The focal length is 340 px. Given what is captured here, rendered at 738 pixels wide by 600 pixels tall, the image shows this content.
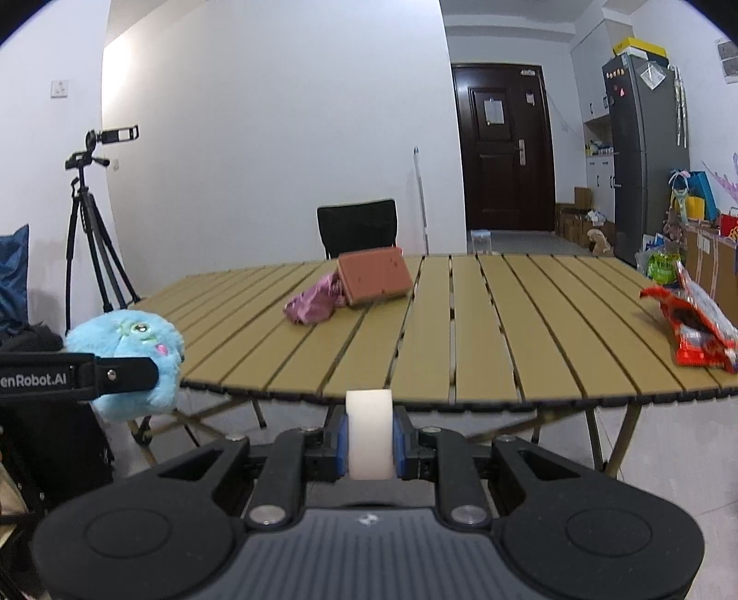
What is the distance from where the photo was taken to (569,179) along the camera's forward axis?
11.004ft

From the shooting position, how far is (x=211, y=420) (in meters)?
1.08

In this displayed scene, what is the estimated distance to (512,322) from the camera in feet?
1.30

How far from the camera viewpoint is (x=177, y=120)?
6.038 feet

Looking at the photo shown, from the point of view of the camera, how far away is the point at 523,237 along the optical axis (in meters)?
3.49

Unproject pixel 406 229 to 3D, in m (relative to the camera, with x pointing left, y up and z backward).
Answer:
(-0.205, 0.595, -1.895)

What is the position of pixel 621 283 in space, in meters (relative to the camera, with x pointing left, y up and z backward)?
(-0.452, 0.090, -0.493)

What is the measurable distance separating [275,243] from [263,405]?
1286 millimetres

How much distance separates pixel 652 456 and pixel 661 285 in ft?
5.63

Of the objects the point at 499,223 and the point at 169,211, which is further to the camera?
the point at 499,223

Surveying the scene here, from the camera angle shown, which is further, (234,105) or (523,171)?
(523,171)

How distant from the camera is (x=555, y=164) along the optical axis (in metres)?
3.33

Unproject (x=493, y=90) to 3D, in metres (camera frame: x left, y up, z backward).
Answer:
(-1.463, 2.895, -3.128)

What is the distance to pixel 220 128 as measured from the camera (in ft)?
6.00

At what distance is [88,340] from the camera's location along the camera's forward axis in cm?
15.4

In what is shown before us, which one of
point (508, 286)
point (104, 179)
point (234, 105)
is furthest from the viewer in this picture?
point (234, 105)

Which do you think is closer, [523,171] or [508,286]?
[508,286]

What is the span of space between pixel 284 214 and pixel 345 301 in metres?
1.73

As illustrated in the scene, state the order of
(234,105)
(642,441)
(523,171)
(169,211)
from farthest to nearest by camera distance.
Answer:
1. (523,171)
2. (169,211)
3. (234,105)
4. (642,441)

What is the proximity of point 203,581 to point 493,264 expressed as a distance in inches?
27.42

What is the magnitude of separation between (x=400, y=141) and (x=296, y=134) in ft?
2.05

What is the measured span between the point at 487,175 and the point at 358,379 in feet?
13.33

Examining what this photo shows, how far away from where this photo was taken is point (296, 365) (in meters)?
0.36
